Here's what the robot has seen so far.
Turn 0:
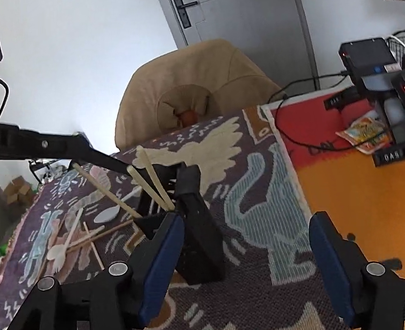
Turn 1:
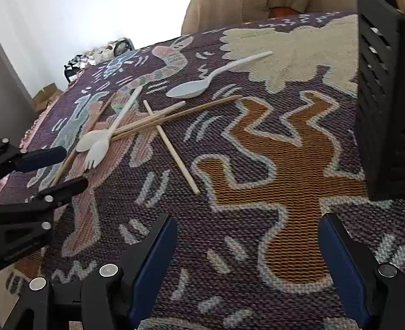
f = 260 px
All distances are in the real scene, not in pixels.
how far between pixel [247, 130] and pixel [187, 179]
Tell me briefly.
About 70 mm apart.
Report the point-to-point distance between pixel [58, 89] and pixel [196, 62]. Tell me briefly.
About 2595 mm, straight-line.
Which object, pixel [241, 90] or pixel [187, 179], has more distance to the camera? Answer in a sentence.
That's pixel [241, 90].
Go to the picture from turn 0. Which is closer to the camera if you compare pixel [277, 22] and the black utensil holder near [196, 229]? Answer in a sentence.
That's the black utensil holder near [196, 229].
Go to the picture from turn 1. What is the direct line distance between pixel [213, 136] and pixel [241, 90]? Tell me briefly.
Roughly 77 mm.
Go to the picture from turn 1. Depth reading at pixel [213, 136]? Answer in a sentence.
The depth is 246 mm.
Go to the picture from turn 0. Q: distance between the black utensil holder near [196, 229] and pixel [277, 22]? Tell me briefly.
Close to 1679 mm.
